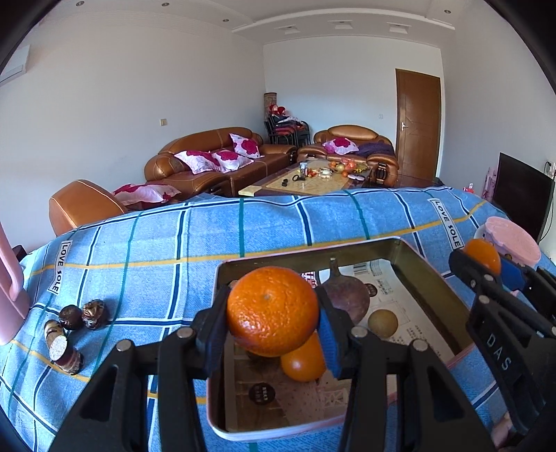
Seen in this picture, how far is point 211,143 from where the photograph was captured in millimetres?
2498

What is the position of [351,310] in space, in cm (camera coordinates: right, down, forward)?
(6.1, 5.6, 14.9)

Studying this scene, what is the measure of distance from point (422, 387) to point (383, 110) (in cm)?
425.8

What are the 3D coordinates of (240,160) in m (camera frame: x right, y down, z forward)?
(-0.363, -0.899, 2.349)

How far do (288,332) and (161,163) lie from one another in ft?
7.826

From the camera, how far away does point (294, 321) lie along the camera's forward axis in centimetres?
8.8

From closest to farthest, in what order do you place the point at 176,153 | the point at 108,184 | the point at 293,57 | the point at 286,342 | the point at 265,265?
the point at 286,342
the point at 265,265
the point at 108,184
the point at 176,153
the point at 293,57

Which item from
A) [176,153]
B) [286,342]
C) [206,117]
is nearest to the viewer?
[286,342]

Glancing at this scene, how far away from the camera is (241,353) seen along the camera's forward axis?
0.519 ft

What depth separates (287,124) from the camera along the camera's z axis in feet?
11.043

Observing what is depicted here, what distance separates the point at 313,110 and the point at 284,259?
4.210 meters

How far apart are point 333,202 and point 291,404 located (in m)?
0.238

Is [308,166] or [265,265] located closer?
[265,265]

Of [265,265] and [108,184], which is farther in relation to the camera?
[108,184]

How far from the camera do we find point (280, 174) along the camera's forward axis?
1.783m

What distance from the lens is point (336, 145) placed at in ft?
9.661

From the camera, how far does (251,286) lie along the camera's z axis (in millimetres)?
97

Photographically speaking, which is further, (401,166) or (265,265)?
(401,166)

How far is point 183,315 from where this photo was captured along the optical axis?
192mm

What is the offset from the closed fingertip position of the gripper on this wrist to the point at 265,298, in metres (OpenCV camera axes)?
(-0.002, -0.008, -0.039)

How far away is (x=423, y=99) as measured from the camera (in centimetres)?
249.2

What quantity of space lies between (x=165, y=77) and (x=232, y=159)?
4.843 feet

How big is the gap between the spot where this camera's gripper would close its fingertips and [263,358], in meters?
0.067

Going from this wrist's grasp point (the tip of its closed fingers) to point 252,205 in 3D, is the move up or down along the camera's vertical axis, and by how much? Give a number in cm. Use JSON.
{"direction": "up", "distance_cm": 7.6}

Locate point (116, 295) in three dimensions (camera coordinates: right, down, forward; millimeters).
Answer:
(-193, 72, 206)

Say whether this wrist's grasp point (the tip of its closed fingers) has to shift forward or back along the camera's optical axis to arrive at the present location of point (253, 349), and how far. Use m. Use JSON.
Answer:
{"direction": "back", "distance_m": 0.042}

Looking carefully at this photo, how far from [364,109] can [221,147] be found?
2.684 metres
